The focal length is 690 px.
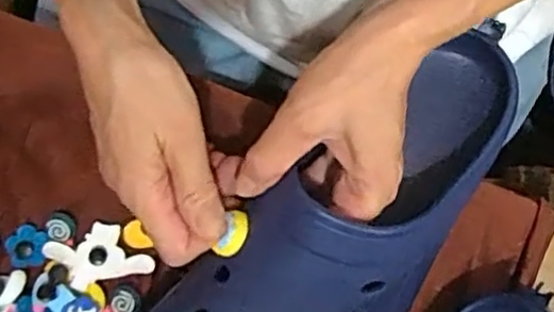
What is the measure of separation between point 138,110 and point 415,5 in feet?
0.457

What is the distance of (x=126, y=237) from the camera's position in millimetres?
426

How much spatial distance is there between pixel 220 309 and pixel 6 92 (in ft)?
0.679

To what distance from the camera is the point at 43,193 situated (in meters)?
0.438

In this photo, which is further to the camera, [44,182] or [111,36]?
[44,182]

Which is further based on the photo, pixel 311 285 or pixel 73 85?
pixel 73 85

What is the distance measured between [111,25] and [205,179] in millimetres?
87

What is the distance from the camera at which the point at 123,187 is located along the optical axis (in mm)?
343

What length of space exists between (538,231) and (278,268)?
176 mm

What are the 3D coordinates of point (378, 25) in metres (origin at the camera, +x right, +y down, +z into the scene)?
(0.048, -0.062, 0.318)

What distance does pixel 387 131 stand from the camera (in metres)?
0.325

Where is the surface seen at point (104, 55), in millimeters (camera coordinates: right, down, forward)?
(-80, -47, 326)

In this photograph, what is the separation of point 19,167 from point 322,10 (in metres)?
0.216

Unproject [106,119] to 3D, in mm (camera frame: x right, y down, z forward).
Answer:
(-81, -18, 336)

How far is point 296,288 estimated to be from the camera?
34.6 centimetres

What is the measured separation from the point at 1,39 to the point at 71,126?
0.255ft

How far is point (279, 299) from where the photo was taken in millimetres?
347

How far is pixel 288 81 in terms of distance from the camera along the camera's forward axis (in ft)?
1.839

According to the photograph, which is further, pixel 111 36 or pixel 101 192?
pixel 101 192

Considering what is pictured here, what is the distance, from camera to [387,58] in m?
0.317

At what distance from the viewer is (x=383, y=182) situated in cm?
32.7
